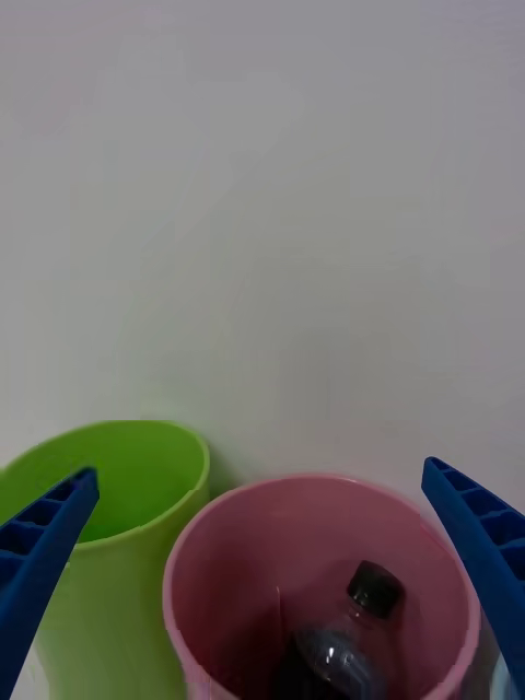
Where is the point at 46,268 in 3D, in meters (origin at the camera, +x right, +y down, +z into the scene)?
(-0.223, -0.090, 0.451)

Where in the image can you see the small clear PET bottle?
[339, 644]

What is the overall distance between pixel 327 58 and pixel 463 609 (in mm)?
304

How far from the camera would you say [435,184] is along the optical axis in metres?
0.226

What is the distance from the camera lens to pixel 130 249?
0.371 metres

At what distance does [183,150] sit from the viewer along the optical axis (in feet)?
1.015

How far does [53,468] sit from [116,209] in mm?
234

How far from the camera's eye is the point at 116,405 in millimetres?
460

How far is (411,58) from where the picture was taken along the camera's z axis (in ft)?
0.702

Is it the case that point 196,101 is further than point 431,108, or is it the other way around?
point 196,101

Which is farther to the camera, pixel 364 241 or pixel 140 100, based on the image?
pixel 140 100

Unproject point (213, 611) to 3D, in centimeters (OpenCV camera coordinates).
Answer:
(-3.0, 17.7, 29.2)

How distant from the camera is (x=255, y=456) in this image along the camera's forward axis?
37.1 centimetres

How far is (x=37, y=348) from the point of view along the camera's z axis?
515 millimetres

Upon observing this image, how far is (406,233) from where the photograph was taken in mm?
242

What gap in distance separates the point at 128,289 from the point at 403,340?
0.247 m

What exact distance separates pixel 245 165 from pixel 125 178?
11.9cm

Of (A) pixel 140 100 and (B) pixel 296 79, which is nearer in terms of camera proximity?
(B) pixel 296 79
